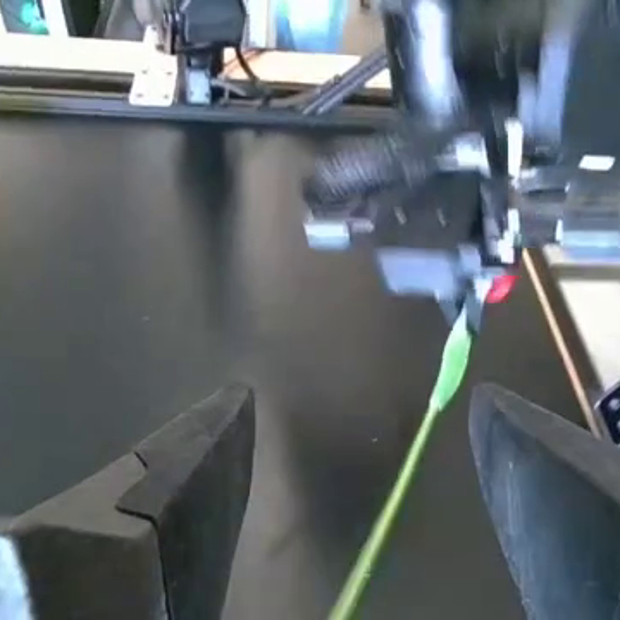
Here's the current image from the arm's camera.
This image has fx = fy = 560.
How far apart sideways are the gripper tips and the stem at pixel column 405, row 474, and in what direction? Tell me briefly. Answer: Approximately 2.2 inches to the right.
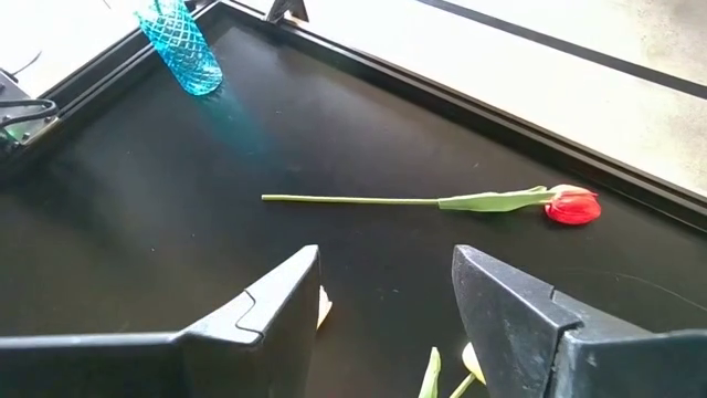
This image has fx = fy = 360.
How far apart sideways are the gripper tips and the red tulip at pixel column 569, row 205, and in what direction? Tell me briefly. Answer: Approximately 7.2 inches to the right.
